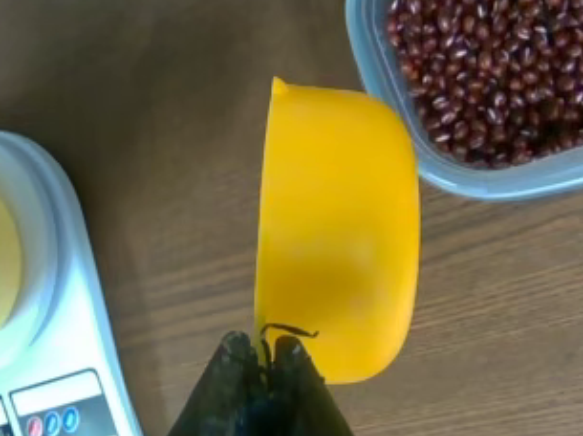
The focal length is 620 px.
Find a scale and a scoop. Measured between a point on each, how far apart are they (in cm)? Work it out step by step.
Scale: pixel (29, 417), depth: about 35.9 cm
Scoop: pixel (339, 178), depth: about 10.4 cm
Gap across the image: about 21.7 cm
Depth gap = 35.9 - 10.4 = 25.5 cm
Straight-line distance = sqrt(gap across the image^2 + depth gap^2) = sqrt(21.7^2 + 25.5^2) = 33.5 cm
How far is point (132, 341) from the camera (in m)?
0.358
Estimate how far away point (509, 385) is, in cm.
27.5
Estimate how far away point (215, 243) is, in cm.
34.2
